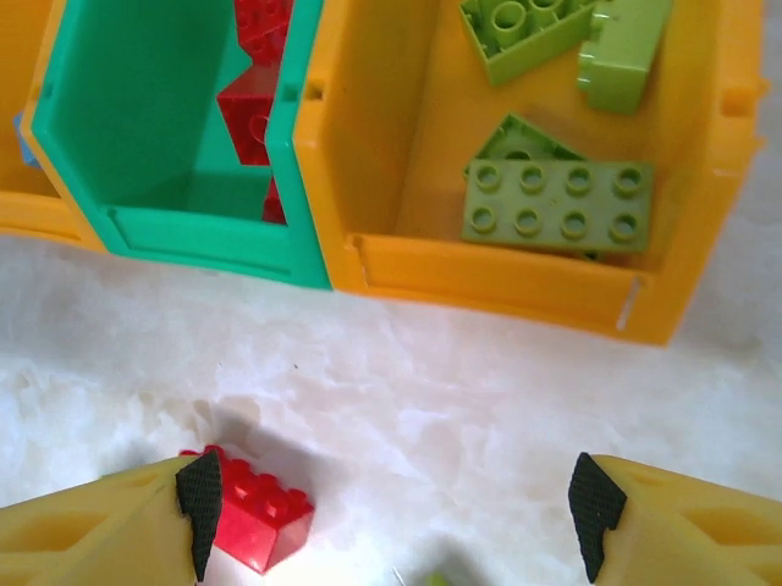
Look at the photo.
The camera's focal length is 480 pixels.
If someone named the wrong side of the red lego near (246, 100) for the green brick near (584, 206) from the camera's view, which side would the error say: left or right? left
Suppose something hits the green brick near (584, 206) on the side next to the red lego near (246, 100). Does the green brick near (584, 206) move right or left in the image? right
